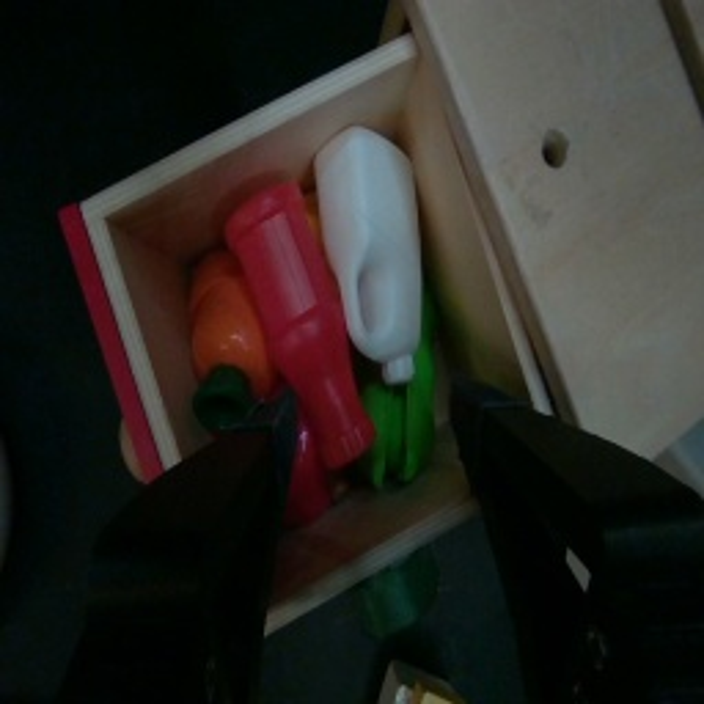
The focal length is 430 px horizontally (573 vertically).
Estimate the camera's range to the white bottle. Give it in inches. Use a full sentence. Write none for anything that's not in the picture.
Measured from the camera, the white bottle is 5.9 inches away.
Point to the red-walled wooden crate, then give the depth in inches. Write none for anything that's not in the picture.
(105,303), 5.0 inches
Can you tell how far pixel (97,427) is from the camera? Give it in inches. Use a full sentence.
The estimated depth of pixel (97,427) from the camera is 7.9 inches.
how far pixel (336,389) from pixel (499,171)
Give it in inches. Use a full sentence.
A straight line from pixel (336,389) to pixel (499,171) would be 2.9 inches long.
